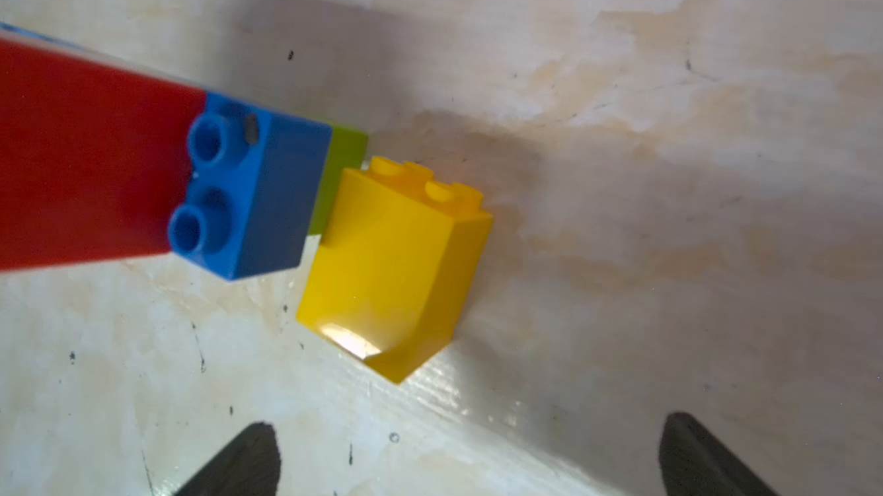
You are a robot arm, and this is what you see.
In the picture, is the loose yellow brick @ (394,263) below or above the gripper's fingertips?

Above

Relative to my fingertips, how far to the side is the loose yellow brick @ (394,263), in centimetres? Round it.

Left: 2 centimetres

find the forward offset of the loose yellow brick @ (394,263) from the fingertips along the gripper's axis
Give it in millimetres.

23 millimetres

